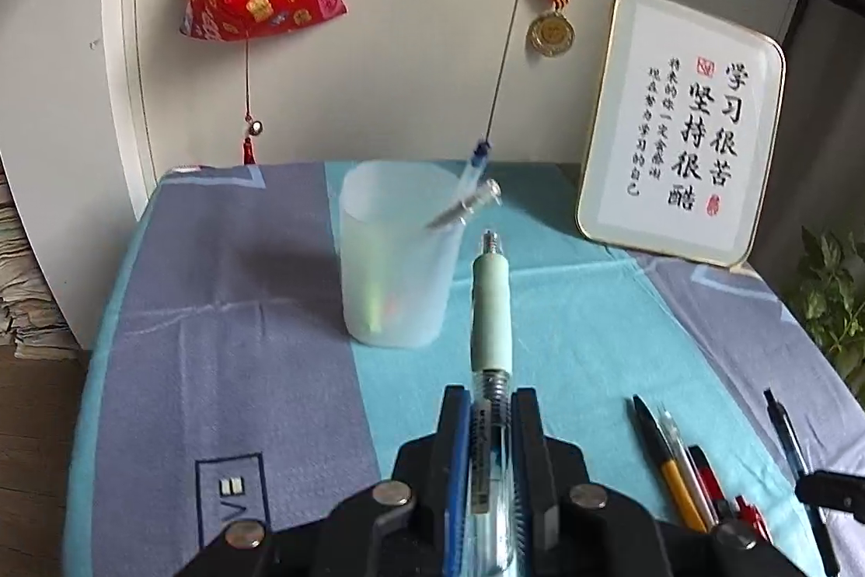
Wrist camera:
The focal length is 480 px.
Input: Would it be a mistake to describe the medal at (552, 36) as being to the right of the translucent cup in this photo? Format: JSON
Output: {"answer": "no"}
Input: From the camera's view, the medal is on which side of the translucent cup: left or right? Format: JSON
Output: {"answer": "right"}
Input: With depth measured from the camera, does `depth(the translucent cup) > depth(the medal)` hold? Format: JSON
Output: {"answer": "no"}
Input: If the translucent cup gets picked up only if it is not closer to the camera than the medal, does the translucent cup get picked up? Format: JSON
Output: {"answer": "no"}
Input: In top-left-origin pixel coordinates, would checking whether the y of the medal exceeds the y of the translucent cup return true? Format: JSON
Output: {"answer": "no"}
